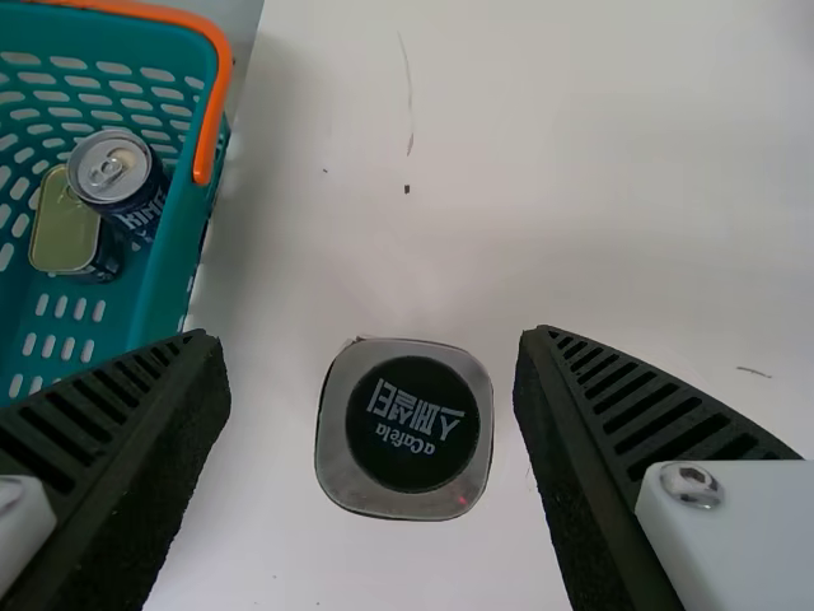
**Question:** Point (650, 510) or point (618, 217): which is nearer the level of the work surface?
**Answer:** Point (618, 217).

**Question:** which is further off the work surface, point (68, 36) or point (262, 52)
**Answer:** Point (68, 36).

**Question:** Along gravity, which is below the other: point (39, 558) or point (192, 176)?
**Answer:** Point (192, 176).

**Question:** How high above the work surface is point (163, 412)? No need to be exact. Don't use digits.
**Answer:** Two hundred seventeen millimetres.

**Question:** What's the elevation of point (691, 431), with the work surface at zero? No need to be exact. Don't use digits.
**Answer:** Two hundred twenty-nine millimetres.

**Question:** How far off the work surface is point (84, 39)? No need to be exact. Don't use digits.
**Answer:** Twenty millimetres.

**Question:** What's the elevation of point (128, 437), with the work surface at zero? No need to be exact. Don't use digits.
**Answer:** Two hundred twenty-three millimetres.

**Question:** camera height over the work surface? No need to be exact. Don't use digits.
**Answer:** Three hundred ten millimetres.

